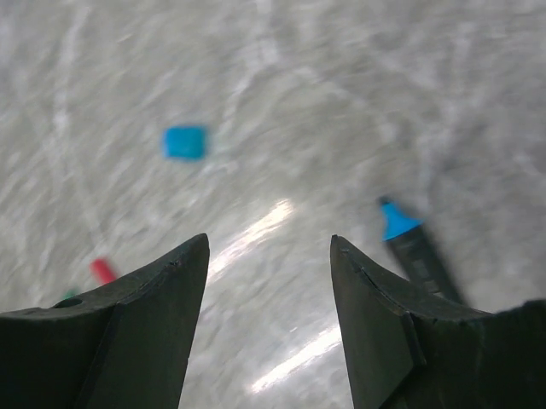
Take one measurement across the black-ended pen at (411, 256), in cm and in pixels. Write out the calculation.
True size: about 2.4 cm
Edges: (399, 264), (432, 245)
Apparent size = sqrt((432 - 399)^2 + (264 - 245)^2) = 38 px
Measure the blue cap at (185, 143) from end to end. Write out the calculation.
True size: about 3.5 cm
Edges: (163, 143), (206, 143)
Apparent size = 206 - 163 = 43 px
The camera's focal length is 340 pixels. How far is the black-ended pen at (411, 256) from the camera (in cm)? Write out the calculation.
Depth = focal length * true size / apparent size = 340 * 2.4 / 38 = 21.5 cm
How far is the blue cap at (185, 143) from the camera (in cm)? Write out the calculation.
Depth = focal length * true size / apparent size = 340 * 3.5 / 43 = 27.7 cm
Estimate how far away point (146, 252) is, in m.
0.299
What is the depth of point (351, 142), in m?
0.238
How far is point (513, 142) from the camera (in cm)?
20.7
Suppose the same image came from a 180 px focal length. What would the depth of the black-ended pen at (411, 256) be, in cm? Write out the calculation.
Depth = focal length * true size / apparent size = 180 * 2.4 / 38 = 11.4 cm
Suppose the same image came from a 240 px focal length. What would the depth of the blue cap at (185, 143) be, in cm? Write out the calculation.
Depth = focal length * true size / apparent size = 240 * 3.5 / 43 = 19.5 cm
